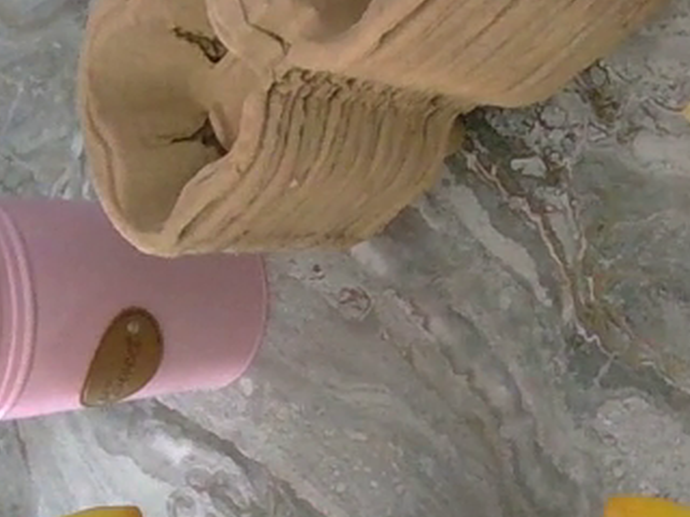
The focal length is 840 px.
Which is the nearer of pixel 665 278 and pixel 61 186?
pixel 665 278

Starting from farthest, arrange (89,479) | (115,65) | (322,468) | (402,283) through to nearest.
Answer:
1. (89,479)
2. (322,468)
3. (402,283)
4. (115,65)

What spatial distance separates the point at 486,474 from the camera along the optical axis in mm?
367

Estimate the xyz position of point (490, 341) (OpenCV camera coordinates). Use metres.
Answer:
(0.063, 0.036, 0.364)

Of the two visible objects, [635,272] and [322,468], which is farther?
[322,468]

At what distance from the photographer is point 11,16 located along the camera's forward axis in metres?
0.66

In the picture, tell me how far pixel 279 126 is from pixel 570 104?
0.13 meters

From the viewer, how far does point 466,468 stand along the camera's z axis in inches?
14.71

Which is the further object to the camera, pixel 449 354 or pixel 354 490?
pixel 354 490

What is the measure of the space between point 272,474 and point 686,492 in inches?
8.83

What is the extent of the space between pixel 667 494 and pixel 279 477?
21.1cm

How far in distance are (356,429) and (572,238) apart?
149mm

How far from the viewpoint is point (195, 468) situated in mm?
503

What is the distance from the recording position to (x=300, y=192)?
29.5 centimetres

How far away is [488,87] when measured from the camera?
0.917 ft

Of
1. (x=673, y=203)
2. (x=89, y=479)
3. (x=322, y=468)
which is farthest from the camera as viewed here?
(x=89, y=479)

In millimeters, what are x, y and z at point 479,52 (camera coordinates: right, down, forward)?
(41, -62, 251)

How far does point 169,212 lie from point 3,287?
0.09 metres

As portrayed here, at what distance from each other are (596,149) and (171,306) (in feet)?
0.69

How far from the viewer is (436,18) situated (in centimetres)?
22.4

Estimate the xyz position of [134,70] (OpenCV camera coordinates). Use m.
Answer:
(-0.084, -0.076, 0.337)

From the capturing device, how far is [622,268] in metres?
0.32

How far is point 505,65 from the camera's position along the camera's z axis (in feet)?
0.88
